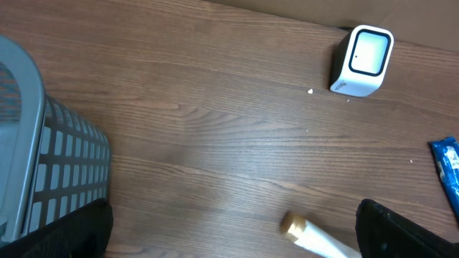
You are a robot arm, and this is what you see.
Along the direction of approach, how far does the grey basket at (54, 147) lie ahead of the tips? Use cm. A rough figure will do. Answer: Still 14 cm.
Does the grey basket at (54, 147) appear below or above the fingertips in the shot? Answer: In the shot, the grey basket at (54, 147) is above the fingertips.
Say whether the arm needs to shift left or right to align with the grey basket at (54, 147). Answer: My answer: left.
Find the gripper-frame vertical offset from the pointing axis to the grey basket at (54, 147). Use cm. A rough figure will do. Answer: The gripper should go 5 cm down.
